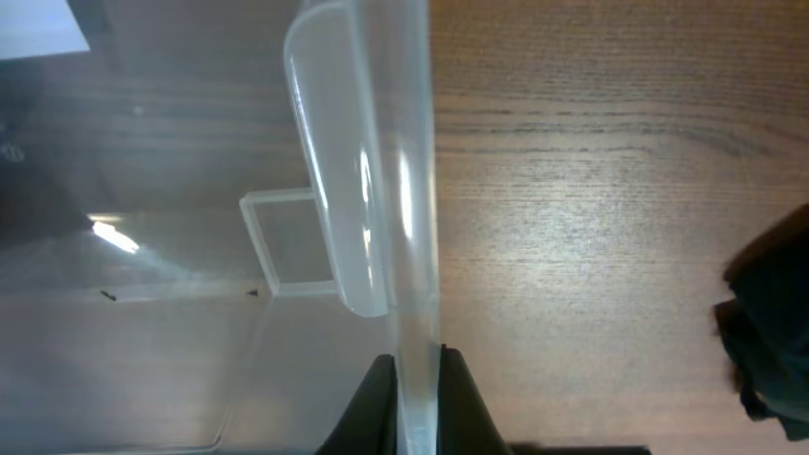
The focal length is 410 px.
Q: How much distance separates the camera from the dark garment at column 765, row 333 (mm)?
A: Approximately 248 mm.
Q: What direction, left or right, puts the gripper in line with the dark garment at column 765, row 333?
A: Right.
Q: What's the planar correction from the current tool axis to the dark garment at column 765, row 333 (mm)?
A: 222 mm right; 91 mm down.
